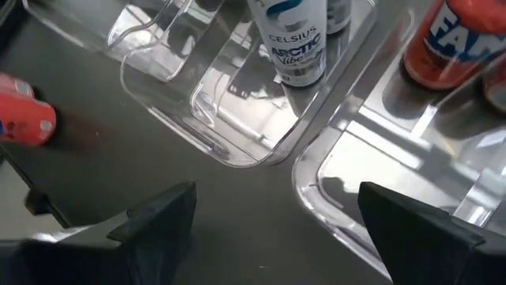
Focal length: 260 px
L/R of the red soda can at (27, 114) w.r.t. gripper - Left.
the white-labelled can at (290, 20) up/down offset (gripper frame) - 74 millimeters up.
the white-labelled can at (290, 20) left-right relation to gripper - Right.
the white-labelled can at (290, 20) ahead of fingertips along the gripper's axis - 102 millimeters.
